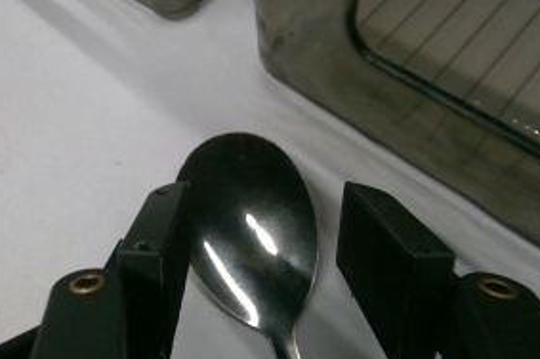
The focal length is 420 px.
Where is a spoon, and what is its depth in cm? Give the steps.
Location: (254, 230)
Endpoints: (202, 283), (315, 265)
Apparent size = √((315 - 202)² + (283 - 265)²) = 114 px
Actual size ≈ 2.6 cm
Depth = focal length · actual size / apparent size = 420 · 2.6 / 114 = 9.6 cm
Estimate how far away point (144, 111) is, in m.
0.141
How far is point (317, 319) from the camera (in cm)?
10.1
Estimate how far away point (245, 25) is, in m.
0.151
